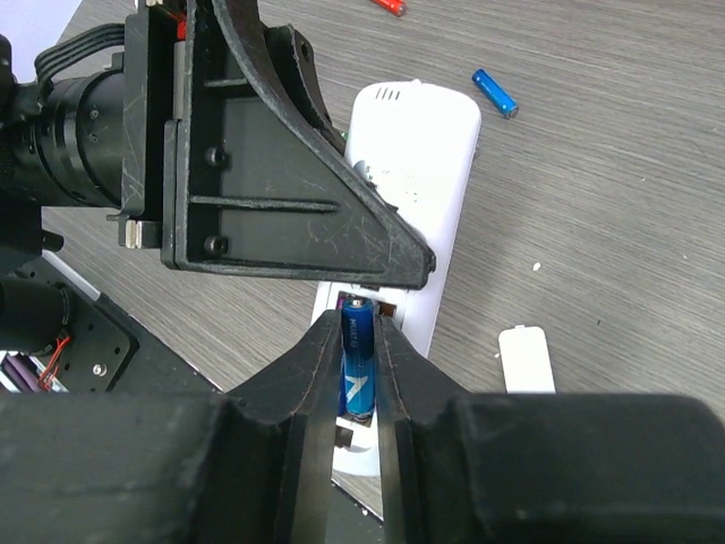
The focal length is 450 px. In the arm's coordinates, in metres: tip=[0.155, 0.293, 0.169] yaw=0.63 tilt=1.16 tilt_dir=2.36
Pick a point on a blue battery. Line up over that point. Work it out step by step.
Blue battery: pixel (484, 82)
Spot straight below the gripper: (355, 325)
Gap right in the image ~ 0.040 m
Gap up in the image ~ 0.187 m
Image right, in the arm's axes = (cos(yaw), sin(yaw)) = (cos(0.63), sin(0.63)) = (0.808, 0.589)
Image up, in the arm's axes = (-sin(yaw), cos(yaw)) = (-0.589, 0.808)
Move = gap right * image right + gap up * image up = 0.040 * (0.808, 0.589) + 0.187 * (-0.589, 0.808) = (-0.078, 0.175) m
Goal = tip + move = (0.155, 0.293) + (-0.078, 0.175) = (0.077, 0.468) m
Length of the move = sqrt((-0.078)**2 + 0.175**2) = 0.192 m
Already lined up (within 0.02 m)? 0.192 >= 0.02, so no
